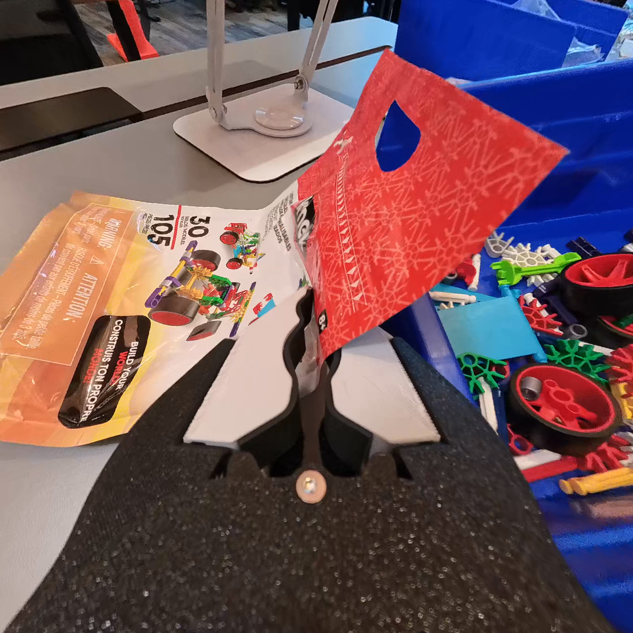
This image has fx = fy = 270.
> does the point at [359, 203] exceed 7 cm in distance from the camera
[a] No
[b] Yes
[b]
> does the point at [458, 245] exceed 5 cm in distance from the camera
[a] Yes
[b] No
[a]
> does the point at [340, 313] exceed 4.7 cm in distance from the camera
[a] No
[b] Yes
[b]
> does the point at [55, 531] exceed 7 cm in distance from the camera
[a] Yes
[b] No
[a]
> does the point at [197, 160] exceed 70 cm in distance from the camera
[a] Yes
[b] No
[b]
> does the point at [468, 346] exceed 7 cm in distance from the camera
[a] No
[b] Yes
[b]
